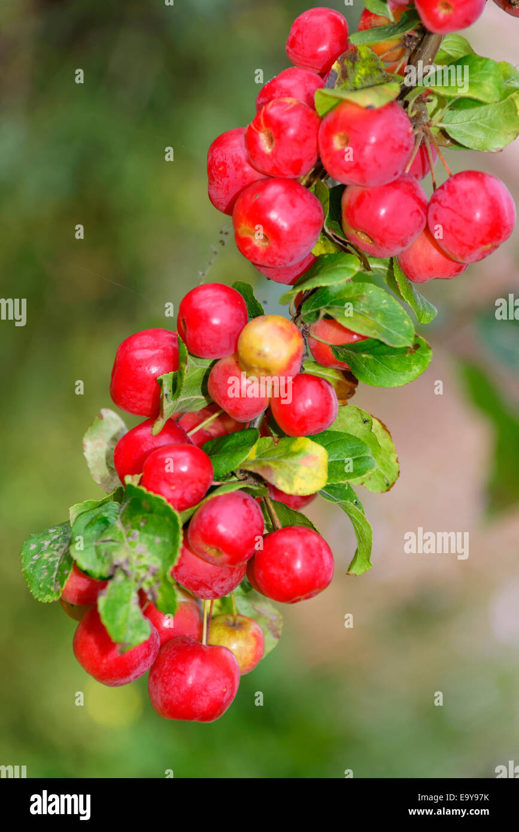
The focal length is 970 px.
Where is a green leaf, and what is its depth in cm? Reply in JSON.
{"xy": [362, 312], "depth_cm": 32.2}
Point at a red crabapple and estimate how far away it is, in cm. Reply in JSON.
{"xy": [366, 143], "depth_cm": 29.7}
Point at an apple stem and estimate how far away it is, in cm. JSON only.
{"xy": [430, 160], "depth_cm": 34.2}
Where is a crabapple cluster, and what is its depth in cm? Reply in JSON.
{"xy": [217, 516], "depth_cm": 30.9}
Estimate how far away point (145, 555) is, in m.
0.301
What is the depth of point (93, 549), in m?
0.307
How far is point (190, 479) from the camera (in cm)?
30.9
